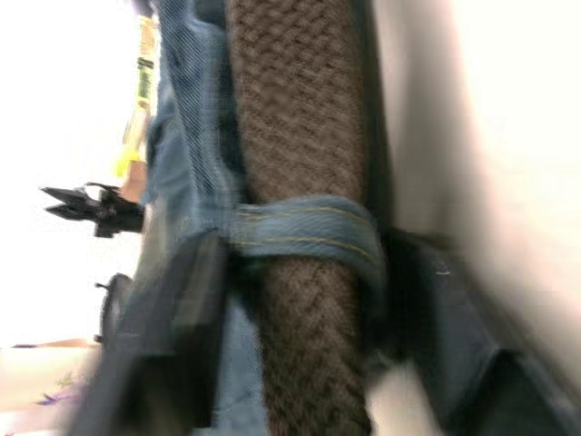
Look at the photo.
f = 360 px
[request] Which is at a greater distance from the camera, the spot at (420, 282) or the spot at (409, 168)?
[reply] spot at (409, 168)
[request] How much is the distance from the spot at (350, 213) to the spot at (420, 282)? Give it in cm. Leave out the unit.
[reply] 2.0
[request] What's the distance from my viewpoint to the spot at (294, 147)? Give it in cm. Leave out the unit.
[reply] 8.0
